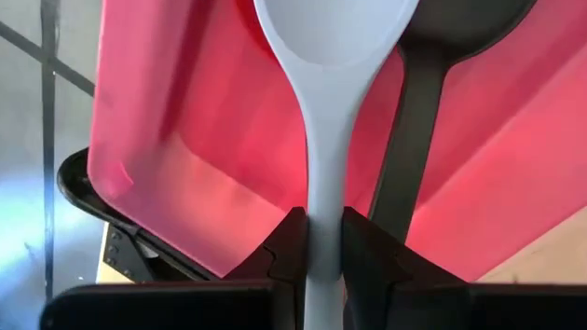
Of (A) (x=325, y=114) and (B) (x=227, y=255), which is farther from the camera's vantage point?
(B) (x=227, y=255)

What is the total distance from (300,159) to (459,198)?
99 millimetres

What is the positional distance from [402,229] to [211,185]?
0.144 m

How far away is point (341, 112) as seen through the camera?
0.294 feet

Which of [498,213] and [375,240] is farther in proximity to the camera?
[498,213]

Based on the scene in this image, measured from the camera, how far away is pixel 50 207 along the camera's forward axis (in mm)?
1960

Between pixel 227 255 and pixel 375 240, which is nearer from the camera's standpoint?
pixel 375 240

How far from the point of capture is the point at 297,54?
87mm

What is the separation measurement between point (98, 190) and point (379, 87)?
17.3 centimetres

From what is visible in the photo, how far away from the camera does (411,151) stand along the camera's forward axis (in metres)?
0.123

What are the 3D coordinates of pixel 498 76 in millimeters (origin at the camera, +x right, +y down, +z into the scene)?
(98, -42, 144)

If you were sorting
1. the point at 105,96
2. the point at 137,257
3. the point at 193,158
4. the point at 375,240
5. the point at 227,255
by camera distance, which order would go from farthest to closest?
the point at 137,257, the point at 193,158, the point at 227,255, the point at 105,96, the point at 375,240

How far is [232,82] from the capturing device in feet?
0.606

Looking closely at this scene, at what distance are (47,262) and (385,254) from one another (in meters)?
3.080

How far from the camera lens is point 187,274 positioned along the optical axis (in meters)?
0.262

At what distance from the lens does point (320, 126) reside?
0.091 metres

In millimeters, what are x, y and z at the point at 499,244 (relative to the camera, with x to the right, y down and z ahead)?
(126, 49, 182)

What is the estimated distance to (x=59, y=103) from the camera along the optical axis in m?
1.501

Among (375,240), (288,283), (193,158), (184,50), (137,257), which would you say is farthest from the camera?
(137,257)

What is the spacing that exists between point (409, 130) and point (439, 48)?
0.037m

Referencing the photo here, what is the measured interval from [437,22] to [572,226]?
0.139m

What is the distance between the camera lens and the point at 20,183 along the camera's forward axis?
1.951m

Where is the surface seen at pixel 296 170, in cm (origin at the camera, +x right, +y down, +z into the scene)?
(0.2, 0.4, 20.3)
